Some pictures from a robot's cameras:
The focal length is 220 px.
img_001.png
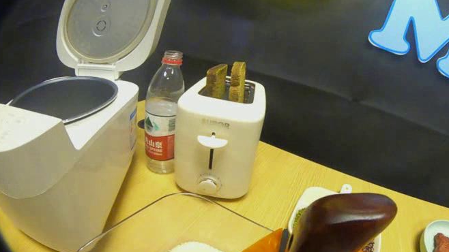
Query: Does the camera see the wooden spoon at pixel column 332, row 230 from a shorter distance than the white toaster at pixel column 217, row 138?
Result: yes
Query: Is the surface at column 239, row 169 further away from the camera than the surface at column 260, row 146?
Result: no
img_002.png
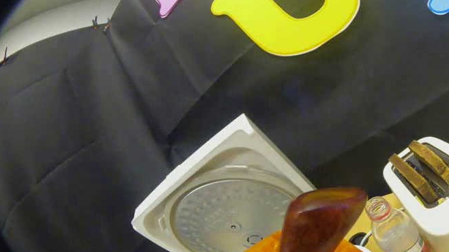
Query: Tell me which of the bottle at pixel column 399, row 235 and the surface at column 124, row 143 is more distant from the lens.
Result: The surface at column 124, row 143 lies farther out.
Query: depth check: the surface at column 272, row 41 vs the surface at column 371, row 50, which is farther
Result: My answer is the surface at column 272, row 41.
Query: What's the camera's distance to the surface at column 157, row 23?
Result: Maybe 66.3 centimeters.
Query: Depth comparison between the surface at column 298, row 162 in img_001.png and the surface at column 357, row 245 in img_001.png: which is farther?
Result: The farther one is the surface at column 298, row 162 in img_001.png.
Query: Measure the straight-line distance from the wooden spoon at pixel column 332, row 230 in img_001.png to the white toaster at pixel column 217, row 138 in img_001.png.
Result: I'd say 22.1 centimeters.
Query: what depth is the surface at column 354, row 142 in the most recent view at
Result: Approximately 45.3 centimeters.
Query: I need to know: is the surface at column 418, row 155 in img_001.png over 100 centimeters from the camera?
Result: no
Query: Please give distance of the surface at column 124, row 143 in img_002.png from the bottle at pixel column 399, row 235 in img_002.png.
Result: I'd say 87.3 centimeters.
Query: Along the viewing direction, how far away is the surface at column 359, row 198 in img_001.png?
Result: Depth: 5.5 centimeters.
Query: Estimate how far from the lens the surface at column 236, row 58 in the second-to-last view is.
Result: Approximately 57.2 centimeters.
